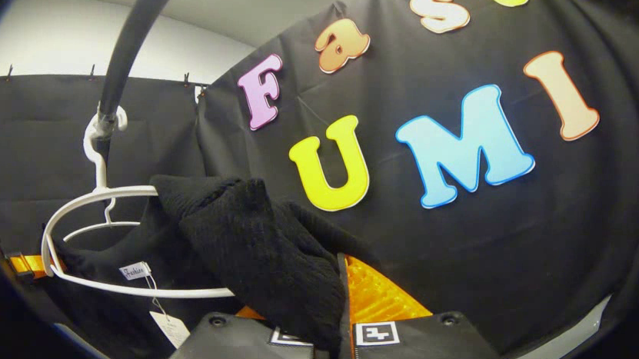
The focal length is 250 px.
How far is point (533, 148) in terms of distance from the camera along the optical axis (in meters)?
0.461

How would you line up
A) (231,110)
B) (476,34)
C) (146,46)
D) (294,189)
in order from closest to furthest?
(476,34) → (294,189) → (231,110) → (146,46)

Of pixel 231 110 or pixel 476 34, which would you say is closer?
pixel 476 34

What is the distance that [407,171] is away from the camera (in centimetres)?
67.4

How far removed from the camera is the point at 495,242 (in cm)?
53.2

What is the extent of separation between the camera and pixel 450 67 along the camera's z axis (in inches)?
22.73

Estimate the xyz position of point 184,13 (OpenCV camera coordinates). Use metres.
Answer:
(-1.591, -2.028, 1.833)

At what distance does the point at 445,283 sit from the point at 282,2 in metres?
2.908

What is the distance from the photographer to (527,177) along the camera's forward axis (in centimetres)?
47.7

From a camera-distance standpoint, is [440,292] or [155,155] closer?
[440,292]

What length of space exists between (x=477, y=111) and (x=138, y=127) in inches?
52.97

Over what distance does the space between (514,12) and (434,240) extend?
87.3 cm

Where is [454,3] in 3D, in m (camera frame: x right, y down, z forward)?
(0.459, -0.663, 0.526)

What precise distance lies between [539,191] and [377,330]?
682 millimetres

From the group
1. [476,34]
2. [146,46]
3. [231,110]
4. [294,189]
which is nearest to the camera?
[476,34]

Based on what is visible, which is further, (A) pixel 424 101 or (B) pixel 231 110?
(B) pixel 231 110

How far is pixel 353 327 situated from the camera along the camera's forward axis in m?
0.074

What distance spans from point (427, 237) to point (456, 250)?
100 millimetres

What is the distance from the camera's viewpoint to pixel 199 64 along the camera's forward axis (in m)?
2.371

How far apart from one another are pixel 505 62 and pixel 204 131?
1317 mm

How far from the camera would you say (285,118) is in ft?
3.047

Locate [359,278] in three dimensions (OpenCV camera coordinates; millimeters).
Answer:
(18, 55, 110)

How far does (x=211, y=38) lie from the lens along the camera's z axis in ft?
7.903
